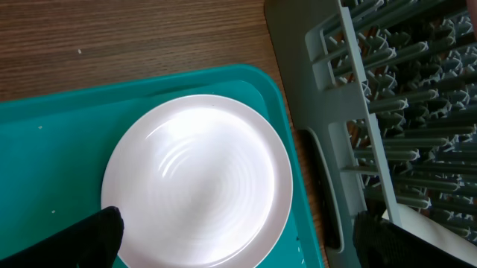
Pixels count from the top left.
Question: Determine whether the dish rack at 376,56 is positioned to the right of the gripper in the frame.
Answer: Yes.

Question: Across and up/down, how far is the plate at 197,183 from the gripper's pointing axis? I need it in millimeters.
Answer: Left: 42 mm / down: 82 mm.

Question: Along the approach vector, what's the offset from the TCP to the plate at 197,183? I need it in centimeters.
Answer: 12.9 cm.

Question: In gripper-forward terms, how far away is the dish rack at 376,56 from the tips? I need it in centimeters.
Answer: 18.4 cm.

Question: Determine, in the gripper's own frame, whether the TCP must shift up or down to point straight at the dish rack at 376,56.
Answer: Up.

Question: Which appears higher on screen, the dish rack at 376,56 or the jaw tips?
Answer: The dish rack at 376,56.

